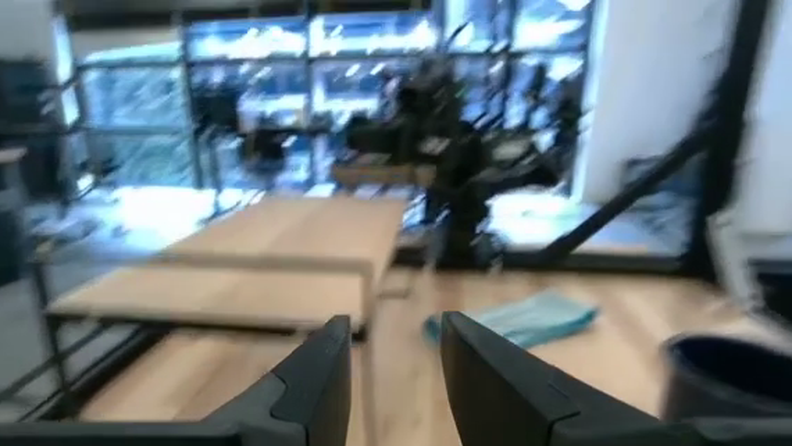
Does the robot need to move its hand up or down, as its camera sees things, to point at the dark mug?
Down.
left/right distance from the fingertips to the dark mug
280 millimetres to the right.
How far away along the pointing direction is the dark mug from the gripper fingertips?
About 194 millimetres.
